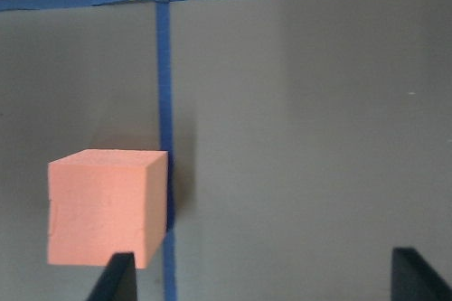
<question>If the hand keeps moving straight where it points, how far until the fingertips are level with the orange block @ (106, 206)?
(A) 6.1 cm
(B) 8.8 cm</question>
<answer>B</answer>
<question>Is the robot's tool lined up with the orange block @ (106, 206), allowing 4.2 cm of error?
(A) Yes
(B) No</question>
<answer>B</answer>
